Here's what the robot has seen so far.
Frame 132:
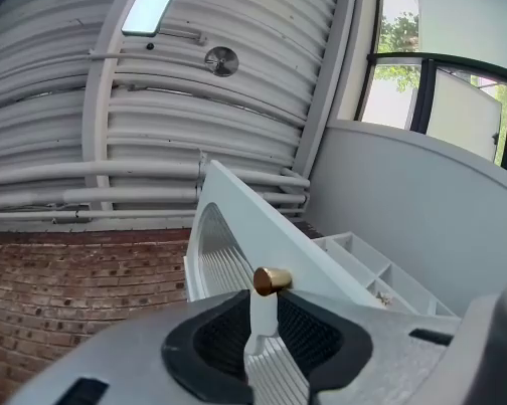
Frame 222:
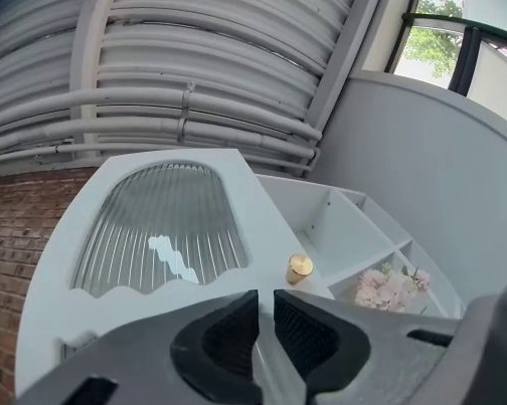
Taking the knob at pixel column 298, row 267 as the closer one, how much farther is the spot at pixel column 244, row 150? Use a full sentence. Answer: In this image, the spot at pixel column 244, row 150 is behind the knob at pixel column 298, row 267 by roughly 0.95 m.
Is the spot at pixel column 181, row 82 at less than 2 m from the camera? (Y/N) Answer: Y
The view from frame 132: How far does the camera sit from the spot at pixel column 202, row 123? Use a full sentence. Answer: Seen from the camera, the spot at pixel column 202, row 123 lies at a depth of 1.18 m.
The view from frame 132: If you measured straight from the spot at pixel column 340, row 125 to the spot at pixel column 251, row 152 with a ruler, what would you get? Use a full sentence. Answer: A string stretched from the spot at pixel column 340, row 125 to the spot at pixel column 251, row 152 would measure 0.92 m.
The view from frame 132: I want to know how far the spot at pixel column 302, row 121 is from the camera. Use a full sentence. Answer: Seen from the camera, the spot at pixel column 302, row 121 lies at a depth of 1.52 m.
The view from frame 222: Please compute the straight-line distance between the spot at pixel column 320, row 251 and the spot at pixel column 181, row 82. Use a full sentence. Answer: In the real scene, the spot at pixel column 320, row 251 and the spot at pixel column 181, row 82 are separated by 1.40 m, point to point.
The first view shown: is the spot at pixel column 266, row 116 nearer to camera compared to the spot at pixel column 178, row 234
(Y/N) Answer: N
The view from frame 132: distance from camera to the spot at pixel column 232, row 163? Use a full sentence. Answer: The depth of the spot at pixel column 232, row 163 is 1.44 m.
